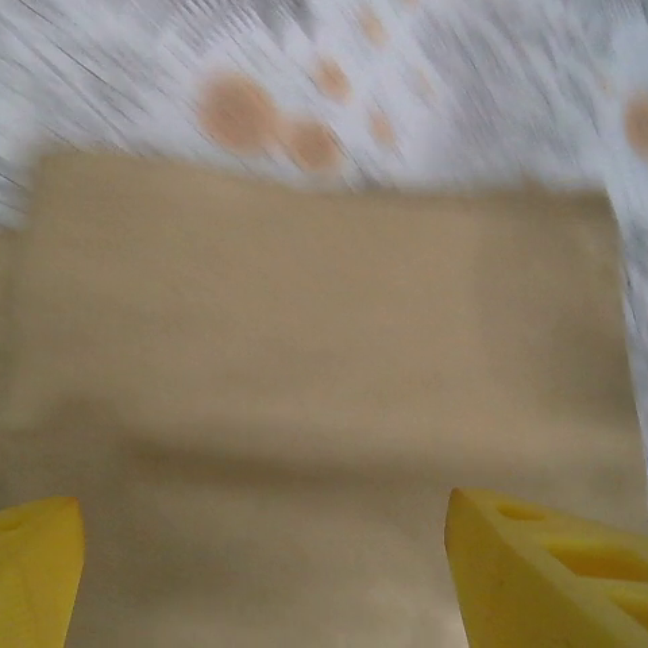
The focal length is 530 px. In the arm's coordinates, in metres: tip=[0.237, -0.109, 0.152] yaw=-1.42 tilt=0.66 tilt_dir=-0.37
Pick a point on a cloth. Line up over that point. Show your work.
Cloth: pixel (263, 374)
Where the gripper would land: (150, 444)
Gap right in the picture ~ 0.051 m
Gap up in the picture ~ 0.028 m
Picture right, in the arm's axes = (cos(yaw), sin(yaw)) = (cos(-1.42), sin(-1.42)) = (0.150, -0.989)
Picture up, in the arm's axes = (-sin(yaw), cos(yaw)) = (0.989, 0.150)
Move = gap right * picture right + gap up * picture up = 0.051 * (0.150, -0.989) + 0.028 * (0.989, 0.150) = (0.035, -0.046) m
Target = tip + move = (0.237, -0.109) + (0.035, -0.046) = (0.272, -0.155) m
Distance to move = sqrt(0.035**2 + (-0.046)**2) = 0.058 m
Already lined up (within 0.02 m)? 0.058 >= 0.02, so no
